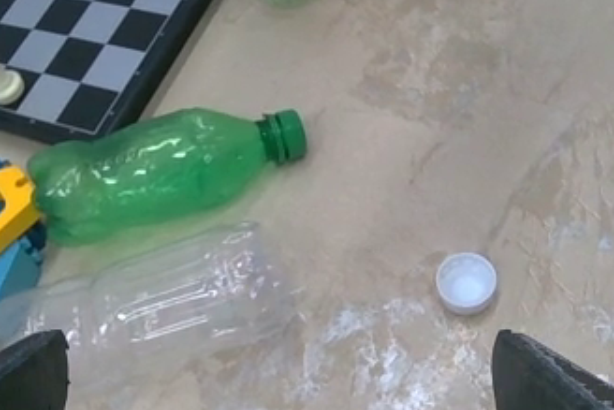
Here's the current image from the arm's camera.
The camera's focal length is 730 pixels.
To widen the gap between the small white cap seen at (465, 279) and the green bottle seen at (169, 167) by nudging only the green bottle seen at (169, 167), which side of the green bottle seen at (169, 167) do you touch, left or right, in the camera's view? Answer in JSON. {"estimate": "right"}
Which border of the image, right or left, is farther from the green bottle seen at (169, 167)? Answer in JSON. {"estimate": "right"}
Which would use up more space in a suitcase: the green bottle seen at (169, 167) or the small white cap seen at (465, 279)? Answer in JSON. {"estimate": "the green bottle"}
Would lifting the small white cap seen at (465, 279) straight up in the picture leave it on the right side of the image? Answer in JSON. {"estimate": "yes"}
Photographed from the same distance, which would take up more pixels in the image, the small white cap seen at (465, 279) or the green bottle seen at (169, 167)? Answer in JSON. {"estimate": "the green bottle"}
